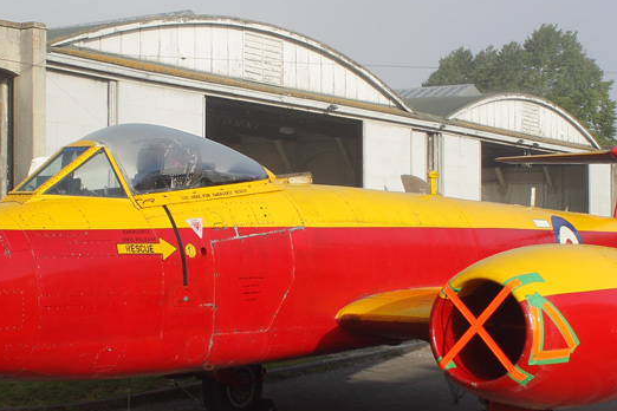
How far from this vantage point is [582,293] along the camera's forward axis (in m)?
6.44

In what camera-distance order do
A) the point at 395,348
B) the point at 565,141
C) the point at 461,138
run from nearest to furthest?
the point at 395,348
the point at 461,138
the point at 565,141

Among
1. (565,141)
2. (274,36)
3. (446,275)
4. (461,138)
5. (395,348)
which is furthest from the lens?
(565,141)

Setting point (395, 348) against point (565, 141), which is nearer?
point (395, 348)

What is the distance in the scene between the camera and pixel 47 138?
15.9 m

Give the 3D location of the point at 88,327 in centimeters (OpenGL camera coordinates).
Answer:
(-143, -79, -575)

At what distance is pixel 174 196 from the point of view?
6514 mm

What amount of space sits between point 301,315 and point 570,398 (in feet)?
7.03

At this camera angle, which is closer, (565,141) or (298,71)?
(298,71)

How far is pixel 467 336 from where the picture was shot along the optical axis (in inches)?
251

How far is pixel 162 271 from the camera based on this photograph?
616cm

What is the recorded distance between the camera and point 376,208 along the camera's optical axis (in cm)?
836

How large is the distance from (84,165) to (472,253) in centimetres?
429

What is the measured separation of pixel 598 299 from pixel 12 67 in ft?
38.7

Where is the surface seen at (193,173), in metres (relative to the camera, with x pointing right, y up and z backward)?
(-0.87, 0.24, -6.79)

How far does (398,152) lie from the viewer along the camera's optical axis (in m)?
24.5

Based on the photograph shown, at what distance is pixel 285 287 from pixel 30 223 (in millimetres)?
2179

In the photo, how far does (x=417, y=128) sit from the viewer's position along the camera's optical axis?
998 inches

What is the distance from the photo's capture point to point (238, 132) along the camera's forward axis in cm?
2945

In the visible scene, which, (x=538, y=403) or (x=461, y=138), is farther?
(x=461, y=138)

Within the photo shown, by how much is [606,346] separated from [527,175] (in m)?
35.0

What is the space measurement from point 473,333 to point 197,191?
2245 mm

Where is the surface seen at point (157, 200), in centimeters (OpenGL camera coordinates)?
(-107, 4, -640)
